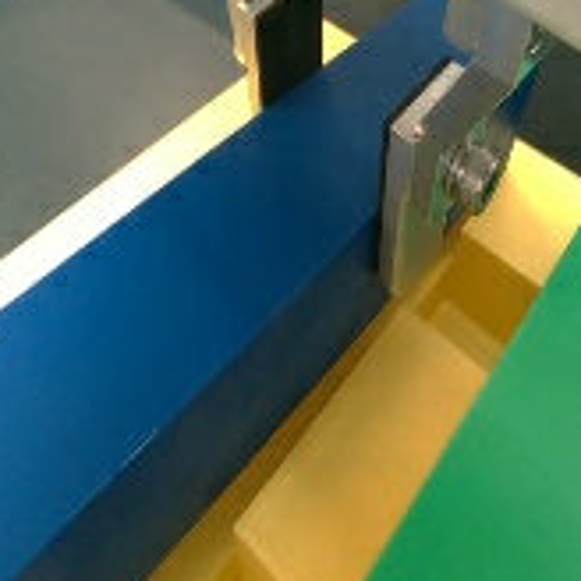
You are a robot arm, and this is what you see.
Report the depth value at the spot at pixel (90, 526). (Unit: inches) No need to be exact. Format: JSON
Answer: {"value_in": 4}
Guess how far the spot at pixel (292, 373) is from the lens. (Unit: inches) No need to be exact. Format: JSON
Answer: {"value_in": 5}
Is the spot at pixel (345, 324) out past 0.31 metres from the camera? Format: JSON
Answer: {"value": false}
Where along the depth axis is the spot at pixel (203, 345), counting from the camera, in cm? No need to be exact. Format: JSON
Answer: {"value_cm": 10}
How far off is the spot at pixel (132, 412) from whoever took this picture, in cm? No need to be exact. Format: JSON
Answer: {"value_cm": 10}
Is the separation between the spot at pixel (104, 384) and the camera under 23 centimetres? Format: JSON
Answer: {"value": true}
